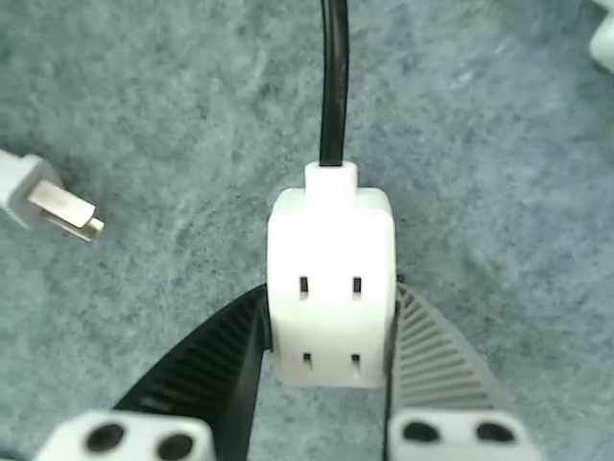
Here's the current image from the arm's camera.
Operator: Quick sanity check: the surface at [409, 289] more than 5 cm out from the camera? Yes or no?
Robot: yes
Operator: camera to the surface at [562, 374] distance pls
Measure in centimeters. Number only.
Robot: 14.0
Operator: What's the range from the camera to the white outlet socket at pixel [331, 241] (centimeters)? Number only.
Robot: 10.1
